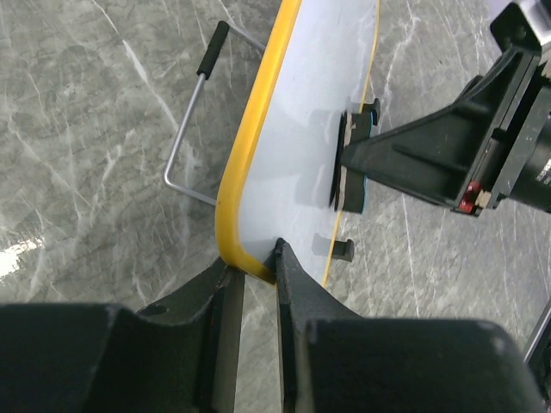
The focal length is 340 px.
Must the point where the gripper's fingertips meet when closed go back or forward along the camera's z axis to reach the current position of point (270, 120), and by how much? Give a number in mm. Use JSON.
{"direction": "back", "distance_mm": 23}

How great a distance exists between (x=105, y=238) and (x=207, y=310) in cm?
17.1

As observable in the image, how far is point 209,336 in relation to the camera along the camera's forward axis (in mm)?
67

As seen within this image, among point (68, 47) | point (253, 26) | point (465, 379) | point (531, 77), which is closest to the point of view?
point (465, 379)

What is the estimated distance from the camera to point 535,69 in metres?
0.193

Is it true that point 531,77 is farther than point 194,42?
No

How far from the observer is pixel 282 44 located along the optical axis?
0.128 m

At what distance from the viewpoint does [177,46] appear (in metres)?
0.262

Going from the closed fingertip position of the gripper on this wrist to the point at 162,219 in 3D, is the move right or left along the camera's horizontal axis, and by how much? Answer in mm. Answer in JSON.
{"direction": "left", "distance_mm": 74}

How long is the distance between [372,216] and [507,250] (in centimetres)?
30.6

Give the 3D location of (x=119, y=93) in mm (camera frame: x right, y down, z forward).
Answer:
(-108, -81, 234)

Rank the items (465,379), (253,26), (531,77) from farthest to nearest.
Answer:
(253,26) > (531,77) > (465,379)

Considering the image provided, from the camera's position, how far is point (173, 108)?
0.832 feet

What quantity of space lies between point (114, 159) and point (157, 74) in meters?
0.074

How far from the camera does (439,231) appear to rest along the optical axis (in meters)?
0.422

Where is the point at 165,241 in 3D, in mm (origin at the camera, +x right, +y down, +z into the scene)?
(-77, 23, 239)

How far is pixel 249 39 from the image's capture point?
29.8 cm

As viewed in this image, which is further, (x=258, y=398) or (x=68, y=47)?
(x=258, y=398)

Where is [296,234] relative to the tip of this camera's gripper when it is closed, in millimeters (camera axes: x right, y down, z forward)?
(18, -4, 29)

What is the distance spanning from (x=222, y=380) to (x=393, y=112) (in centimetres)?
38.9

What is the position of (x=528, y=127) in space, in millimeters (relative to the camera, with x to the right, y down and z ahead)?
(146, -46, 191)

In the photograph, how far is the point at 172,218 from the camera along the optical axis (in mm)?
244

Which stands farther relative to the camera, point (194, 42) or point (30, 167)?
point (194, 42)

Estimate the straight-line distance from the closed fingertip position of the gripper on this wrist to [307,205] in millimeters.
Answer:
53

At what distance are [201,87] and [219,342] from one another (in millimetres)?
234

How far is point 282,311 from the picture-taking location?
78mm
